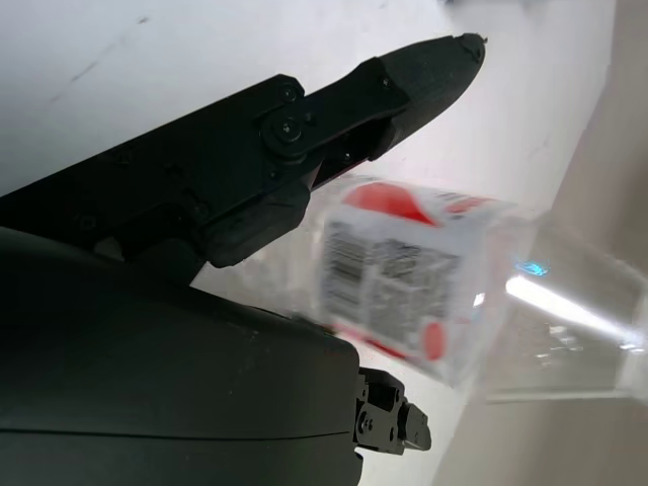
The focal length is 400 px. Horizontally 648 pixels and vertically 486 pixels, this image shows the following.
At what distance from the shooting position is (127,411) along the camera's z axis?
2.06 inches

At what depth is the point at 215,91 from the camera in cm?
15.5

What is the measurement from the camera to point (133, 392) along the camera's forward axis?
5.3 centimetres
